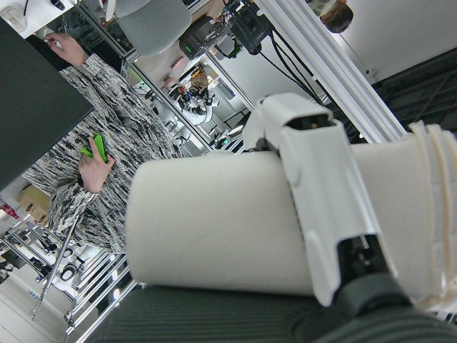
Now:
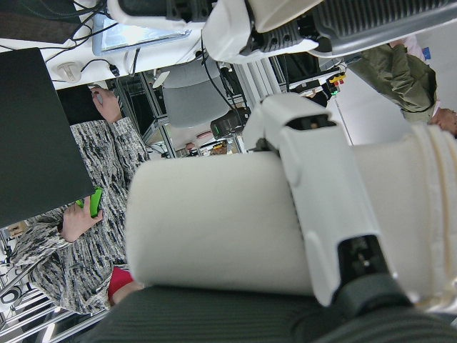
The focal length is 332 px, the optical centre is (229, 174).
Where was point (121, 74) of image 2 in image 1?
[66, 7]
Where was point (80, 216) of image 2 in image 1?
[94, 165]
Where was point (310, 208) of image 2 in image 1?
moved
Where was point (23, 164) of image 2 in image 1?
[11, 104]
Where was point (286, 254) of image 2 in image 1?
moved
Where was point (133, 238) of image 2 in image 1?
moved
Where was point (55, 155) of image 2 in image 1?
[37, 84]
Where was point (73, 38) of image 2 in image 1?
out of view
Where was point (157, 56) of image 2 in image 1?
out of view
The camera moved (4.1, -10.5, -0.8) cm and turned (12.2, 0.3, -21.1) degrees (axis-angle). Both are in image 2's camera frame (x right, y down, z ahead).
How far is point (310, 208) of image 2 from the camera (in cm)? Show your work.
Same point in image 1: it moved, so can't triangulate
Depth by eye ≈ 9.4 cm
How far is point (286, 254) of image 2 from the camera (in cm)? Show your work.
Same point in image 1: it moved, so can't triangulate
Depth by eye ≈ 10.1 cm
